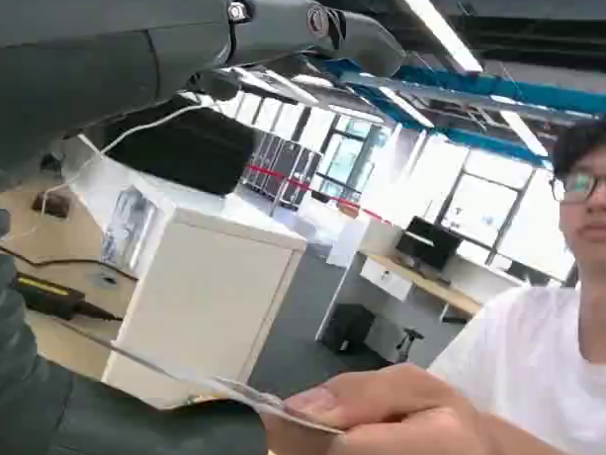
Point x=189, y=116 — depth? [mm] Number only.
551
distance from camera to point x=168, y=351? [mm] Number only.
488
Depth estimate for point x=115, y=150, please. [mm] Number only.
532
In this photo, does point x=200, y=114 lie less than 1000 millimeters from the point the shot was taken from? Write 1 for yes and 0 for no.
1
